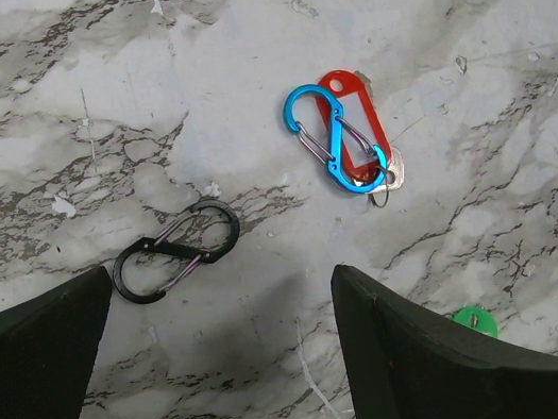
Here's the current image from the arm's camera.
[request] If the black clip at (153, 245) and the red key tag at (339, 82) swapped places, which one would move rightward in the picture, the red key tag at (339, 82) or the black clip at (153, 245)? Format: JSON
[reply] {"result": "the black clip"}
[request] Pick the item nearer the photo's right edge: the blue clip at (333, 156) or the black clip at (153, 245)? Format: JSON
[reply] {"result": "the blue clip"}
